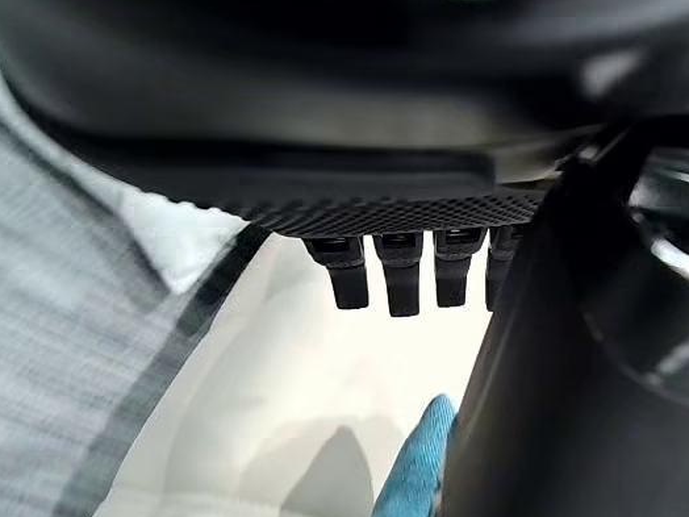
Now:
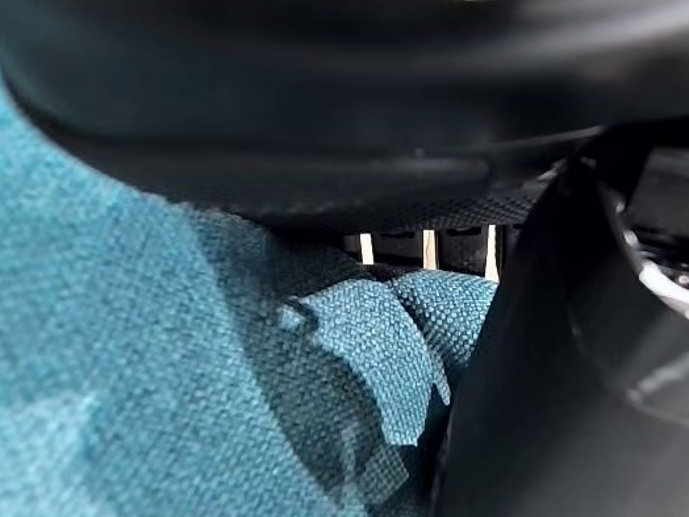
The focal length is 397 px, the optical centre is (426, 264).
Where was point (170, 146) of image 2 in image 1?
on the gripper
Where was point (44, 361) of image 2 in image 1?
out of view
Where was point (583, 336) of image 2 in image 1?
on the gripper
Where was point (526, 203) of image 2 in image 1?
on the gripper
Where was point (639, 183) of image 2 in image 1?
on the gripper
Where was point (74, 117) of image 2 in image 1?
on the gripper
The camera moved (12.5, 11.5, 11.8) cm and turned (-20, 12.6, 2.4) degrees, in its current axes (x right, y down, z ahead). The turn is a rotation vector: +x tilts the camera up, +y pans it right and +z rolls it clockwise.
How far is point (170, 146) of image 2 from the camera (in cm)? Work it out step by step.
Same point in image 1: it moves with the camera, so can't triangulate
Depth ≈ 7.1 cm
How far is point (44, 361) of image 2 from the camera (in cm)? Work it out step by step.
Same point in image 1: out of view, so can't triangulate
Depth ≈ 6.3 cm
